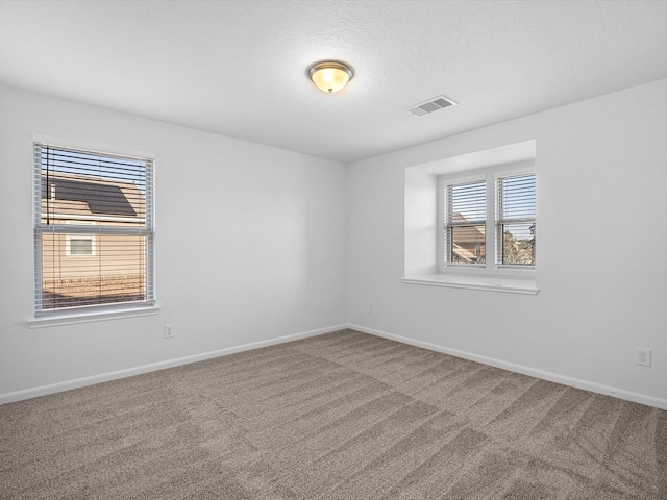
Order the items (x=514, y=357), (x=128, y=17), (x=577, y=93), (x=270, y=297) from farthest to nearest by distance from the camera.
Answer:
(x=270, y=297)
(x=514, y=357)
(x=577, y=93)
(x=128, y=17)

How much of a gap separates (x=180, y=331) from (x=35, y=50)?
8.75 ft

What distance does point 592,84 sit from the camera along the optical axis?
9.07ft

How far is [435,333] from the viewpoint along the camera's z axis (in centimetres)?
425

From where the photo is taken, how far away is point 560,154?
3207 mm

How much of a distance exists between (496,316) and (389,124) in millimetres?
2326

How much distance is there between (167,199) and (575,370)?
4.29 metres

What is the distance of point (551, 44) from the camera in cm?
221

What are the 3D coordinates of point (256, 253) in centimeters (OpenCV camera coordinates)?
(-97, 5, 439)

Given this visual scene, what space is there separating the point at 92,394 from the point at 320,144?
11.5ft

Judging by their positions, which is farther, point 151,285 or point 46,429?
point 151,285

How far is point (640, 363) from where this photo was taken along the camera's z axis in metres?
2.78

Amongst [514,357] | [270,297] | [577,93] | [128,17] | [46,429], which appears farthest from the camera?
[270,297]

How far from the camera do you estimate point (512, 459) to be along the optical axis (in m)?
2.05

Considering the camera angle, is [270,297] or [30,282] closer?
[30,282]

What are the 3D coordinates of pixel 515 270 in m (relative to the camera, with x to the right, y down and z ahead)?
(2.21, 0.25, 4.20)

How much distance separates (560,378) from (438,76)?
287cm

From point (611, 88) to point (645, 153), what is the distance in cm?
60

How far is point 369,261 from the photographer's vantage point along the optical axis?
5.10 metres

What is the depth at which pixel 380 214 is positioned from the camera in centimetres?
493

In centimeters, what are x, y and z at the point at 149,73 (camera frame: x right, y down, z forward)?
(-138, -132, 259)

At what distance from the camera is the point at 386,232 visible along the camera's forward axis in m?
4.86

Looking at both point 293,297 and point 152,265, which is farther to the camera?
point 293,297
